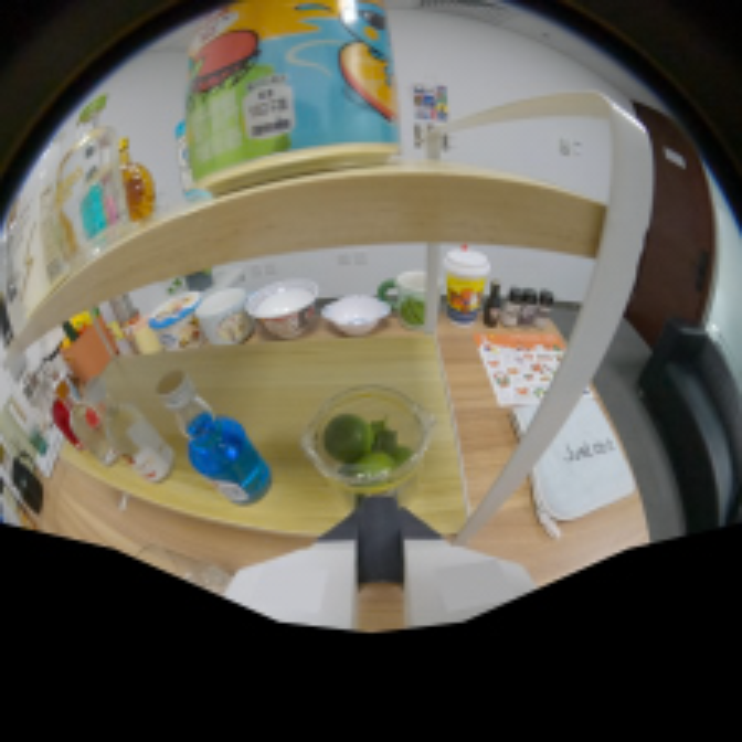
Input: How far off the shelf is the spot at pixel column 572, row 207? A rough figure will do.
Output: It's 0.17 m up.
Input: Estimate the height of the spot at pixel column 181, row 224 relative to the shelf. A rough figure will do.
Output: Its height is 0.17 m.
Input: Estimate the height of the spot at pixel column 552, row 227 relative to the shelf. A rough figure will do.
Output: Its height is 0.16 m.
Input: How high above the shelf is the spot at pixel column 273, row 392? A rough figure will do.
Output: Its height is 0.00 m.
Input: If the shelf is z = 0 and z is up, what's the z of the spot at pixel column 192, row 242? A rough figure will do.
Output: Its height is 0.16 m.
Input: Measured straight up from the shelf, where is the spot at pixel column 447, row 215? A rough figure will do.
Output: Its height is 0.16 m.
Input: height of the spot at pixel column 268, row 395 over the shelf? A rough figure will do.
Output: Its height is 0.00 m.
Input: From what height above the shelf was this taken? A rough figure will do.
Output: It's 0.17 m up.
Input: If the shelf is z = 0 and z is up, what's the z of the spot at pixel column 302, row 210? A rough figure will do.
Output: Its height is 0.17 m.
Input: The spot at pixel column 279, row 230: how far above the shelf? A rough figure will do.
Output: Its height is 0.16 m.
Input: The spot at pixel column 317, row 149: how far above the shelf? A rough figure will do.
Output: It's 0.18 m up.
